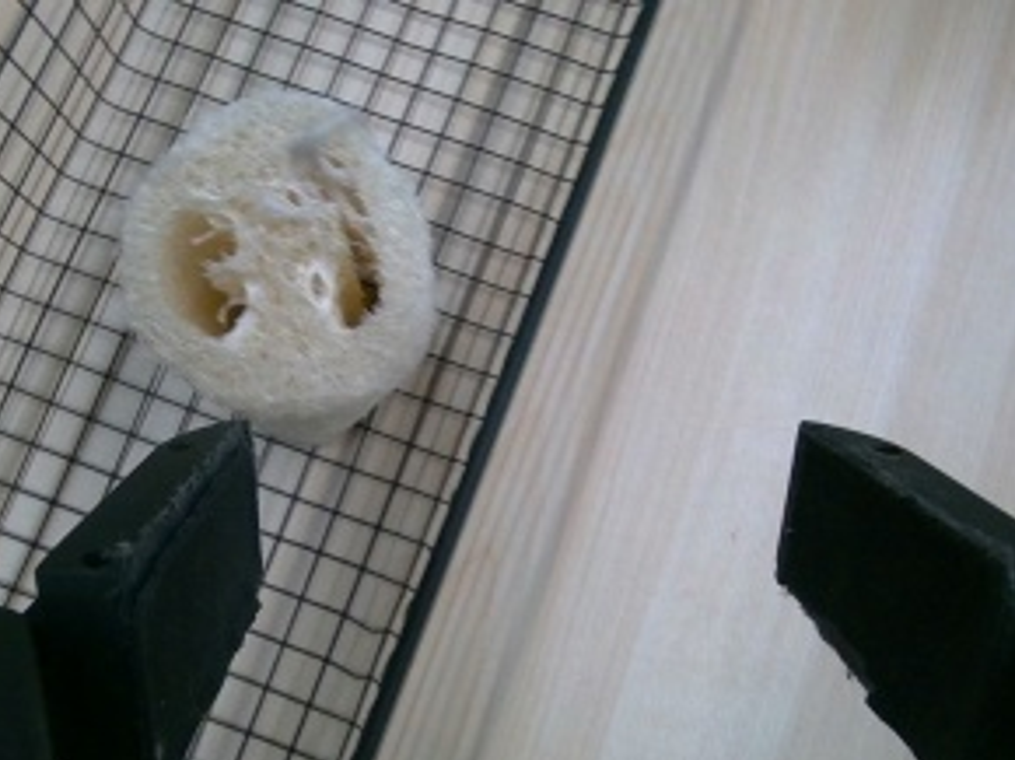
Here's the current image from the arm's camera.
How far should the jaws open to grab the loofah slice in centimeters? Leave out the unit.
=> 6.2
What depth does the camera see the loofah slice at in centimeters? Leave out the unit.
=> 14.6
